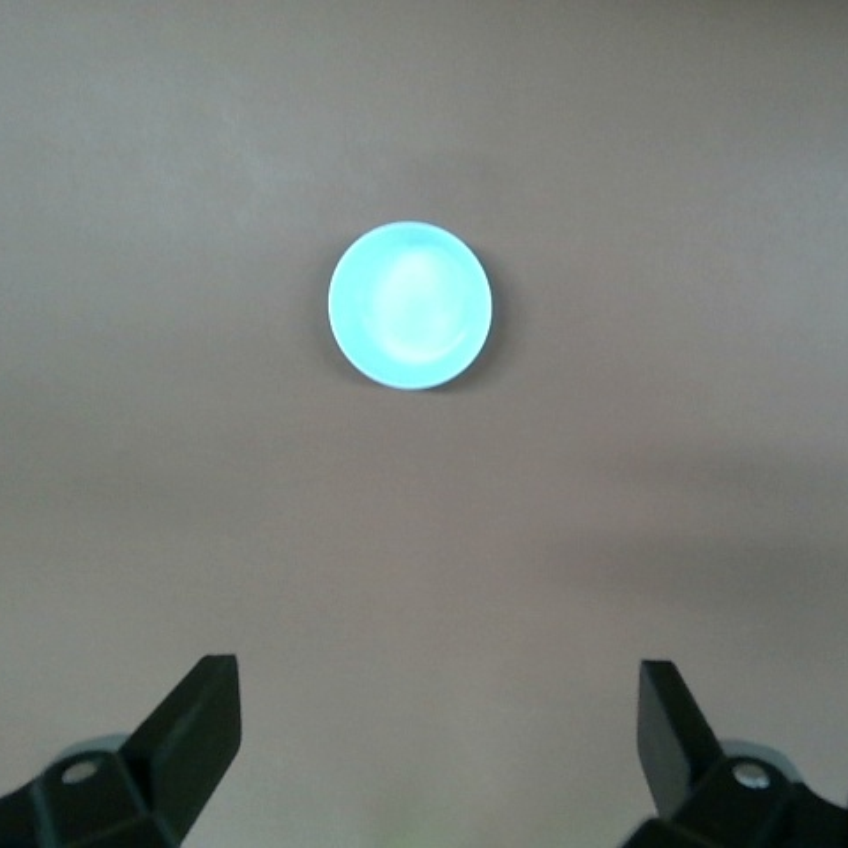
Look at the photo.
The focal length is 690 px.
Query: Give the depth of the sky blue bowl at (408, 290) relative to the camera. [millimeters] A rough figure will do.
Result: 537
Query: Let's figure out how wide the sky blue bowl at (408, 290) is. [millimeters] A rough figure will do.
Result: 122
